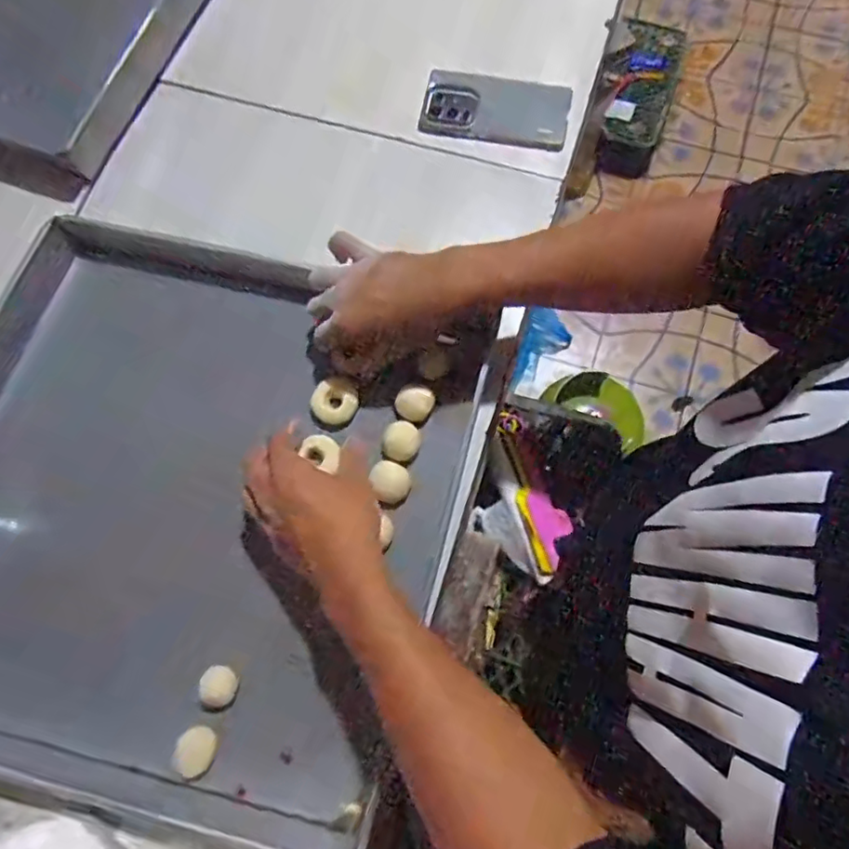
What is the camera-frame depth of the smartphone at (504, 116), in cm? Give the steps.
Edge pixels: (423, 100), (567, 121)
True size across the view ≈ 16.5 cm
Apparent size = sqrt((567 - 423)^2 + (121 - 100)^2) = 146 px
Focal length ≈ 570 px
Depth = focal length * true size / apparent size = 570 * 16.5 / 146 = 64.4 cm
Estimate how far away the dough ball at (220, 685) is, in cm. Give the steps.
Edge pixels: (218, 664), (218, 711)
True size across the view ≈ 3.8 cm
Apparent size = 711 - 664 = 47 px
Depth = focal length * true size / apparent size = 570 * 3.8 / 47 = 46.1 cm
